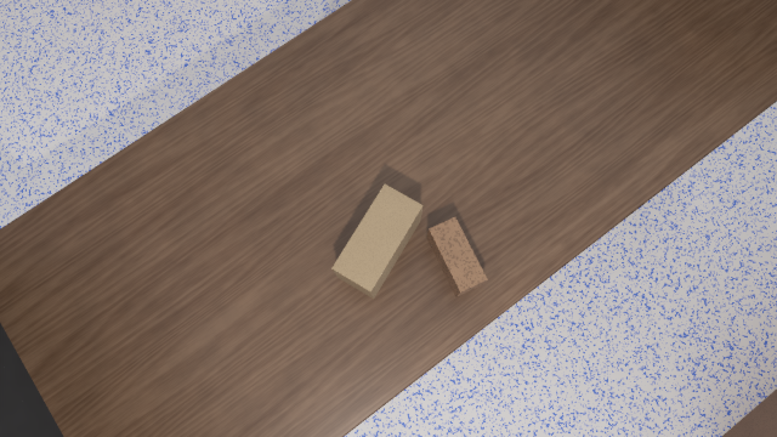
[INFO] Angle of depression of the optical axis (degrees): 76
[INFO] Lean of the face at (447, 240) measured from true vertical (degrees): 90
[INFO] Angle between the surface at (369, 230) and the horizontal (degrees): 0
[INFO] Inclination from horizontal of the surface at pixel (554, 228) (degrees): 0
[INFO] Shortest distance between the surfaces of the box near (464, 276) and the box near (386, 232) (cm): 2
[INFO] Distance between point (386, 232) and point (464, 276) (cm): 13
